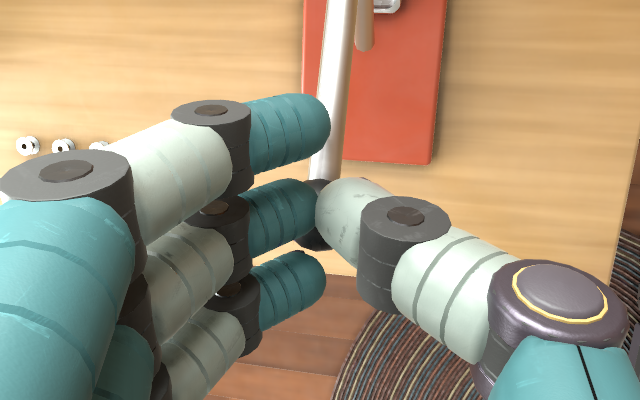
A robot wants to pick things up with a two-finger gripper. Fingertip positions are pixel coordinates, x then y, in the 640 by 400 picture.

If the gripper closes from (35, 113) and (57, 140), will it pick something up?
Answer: No

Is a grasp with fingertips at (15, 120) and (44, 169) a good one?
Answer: Yes

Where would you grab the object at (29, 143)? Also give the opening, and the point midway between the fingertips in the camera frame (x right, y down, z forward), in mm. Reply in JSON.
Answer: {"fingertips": [[24, 126], [35, 163]], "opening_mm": 43, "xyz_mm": [-330, -62, 545]}

